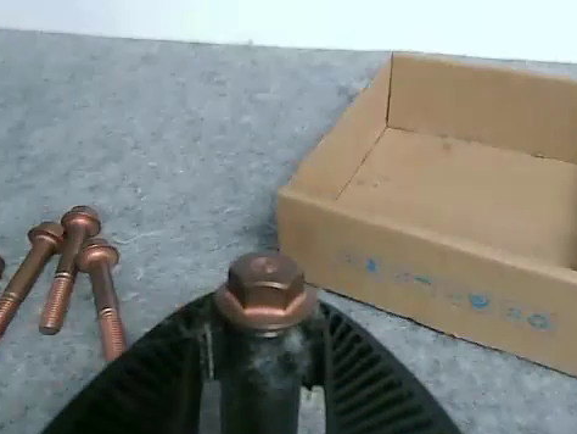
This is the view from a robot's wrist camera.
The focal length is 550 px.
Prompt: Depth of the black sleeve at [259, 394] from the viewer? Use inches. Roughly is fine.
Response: The black sleeve at [259, 394] sits about 5in away.

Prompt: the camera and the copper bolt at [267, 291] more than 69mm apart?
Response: yep

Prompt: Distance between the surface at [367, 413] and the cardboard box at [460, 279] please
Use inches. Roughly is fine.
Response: ~5in

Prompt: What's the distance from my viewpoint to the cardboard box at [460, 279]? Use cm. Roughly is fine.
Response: Estimated at 22cm.

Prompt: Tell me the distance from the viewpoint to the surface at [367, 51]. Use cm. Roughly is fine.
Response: Around 45cm.

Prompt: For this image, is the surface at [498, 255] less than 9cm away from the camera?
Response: nope

